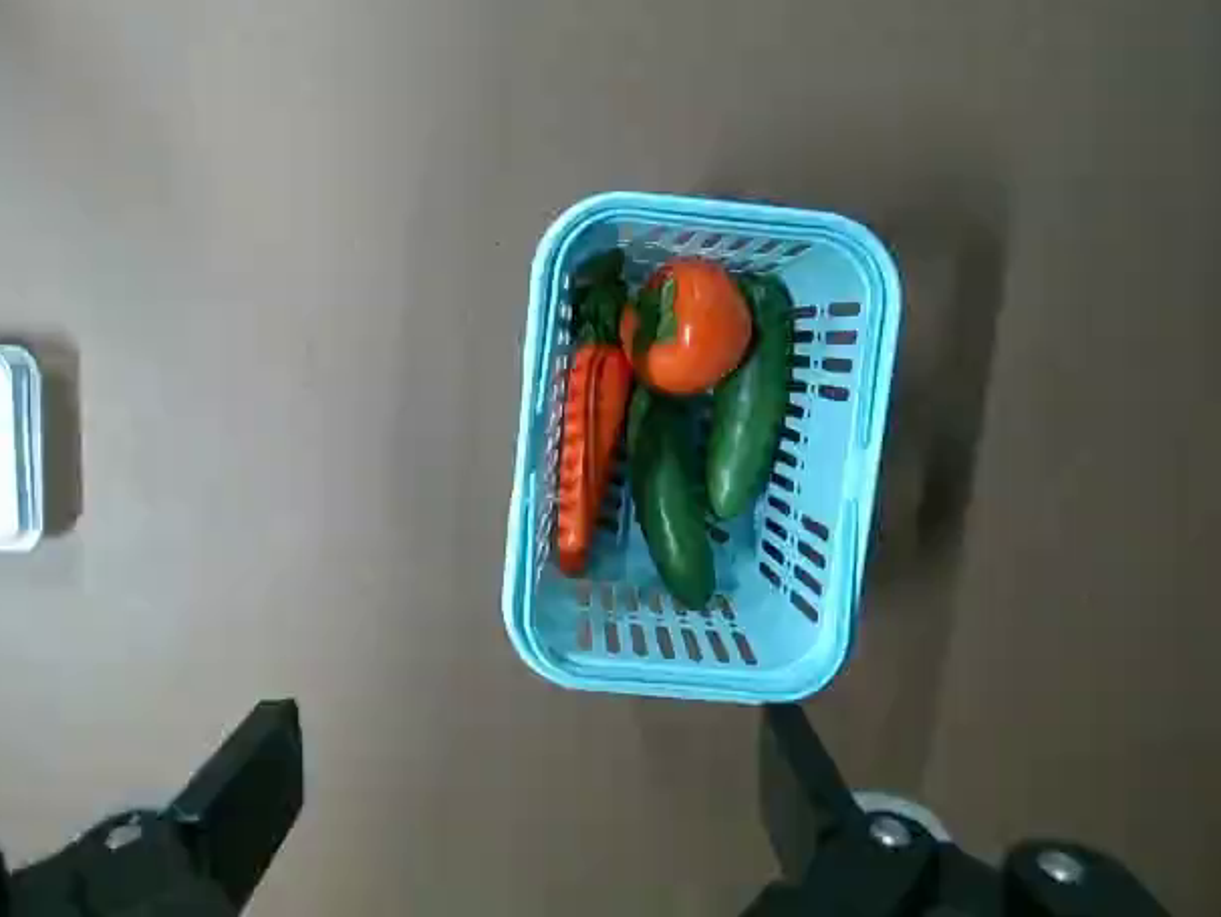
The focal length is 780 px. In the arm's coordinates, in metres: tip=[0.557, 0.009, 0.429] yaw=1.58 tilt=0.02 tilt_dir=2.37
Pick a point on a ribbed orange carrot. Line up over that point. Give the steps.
Ribbed orange carrot: pixel (581, 456)
Where the gripper would land: (560, 459)
Error right in the image ≈ 0.015 m
Error up in the image ≈ 0.003 m
Image right, in the arm's axes = (cos(yaw), sin(yaw)) = (cos(1.58), sin(1.58)) = (-0.009, 1.000)
Image up, in the arm's axes = (-sin(yaw), cos(yaw)) = (-1.000, -0.009)
Move = error right × image right + error up × image up = 0.015 × (-0.009, 1.000) + 0.003 × (-1.000, -0.009) = (-0.003, 0.015) m
Goal = tip + move = (0.557, 0.009) + (-0.003, 0.015) = (0.554, 0.024) m
Length of the move = √((-0.003)² + 0.015²) = 0.015 m
Lined up already (within 0.02 m)? 0.015 < 0.02, so yes
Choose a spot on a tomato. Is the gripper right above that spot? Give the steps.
Tomato: pixel (688, 327)
Where the gripper would land: (560, 459)
Error right in the image ≈ 0.081 m
Error up in the image ≈ 0.088 m
Image right, in the arm's axes = (cos(yaw), sin(yaw)) = (cos(1.58), sin(1.58)) = (-0.009, 1.000)
Image up, in the arm's axes = (-sin(yaw), cos(yaw)) = (-1.000, -0.009)
Move = error right × image right + error up × image up = 0.081 × (-0.009, 1.000) + 0.088 × (-1.000, -0.009) = (-0.089, 0.080) m
Goal = tip + move = (0.557, 0.009) + (-0.089, 0.080) = (0.468, 0.089) m
Length of the move = √((-0.089)² + 0.080²) = 0.120 m
Lined up (within 0.02 m)? 0.120 ≥ 0.02, so no
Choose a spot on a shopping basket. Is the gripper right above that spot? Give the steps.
Shopping basket: pixel (847, 535)
Where the gripper would land: (560, 459)
Error right in the image ≈ 0.165 m
Error up in the image ≈ -0.031 m
Image right, in the arm's axes = (cos(yaw), sin(yaw)) = (cos(1.58), sin(1.58)) = (-0.009, 1.000)
Image up, in the arm's axes = (-sin(yaw), cos(yaw)) = (-1.000, -0.009)
Move = error right × image right + error up × image up = 0.165 × (-0.009, 1.000) + (-0.031) × (-1.000, -0.009) = (0.030, 0.165) m
Goal = tip + move = (0.557, 0.009) + (0.030, 0.165) = (0.587, 0.174) m
Length of the move = √(0.030² + 0.165²) = 0.168 m
Lined up (within 0.02 m)? 0.168 ≥ 0.02, so no
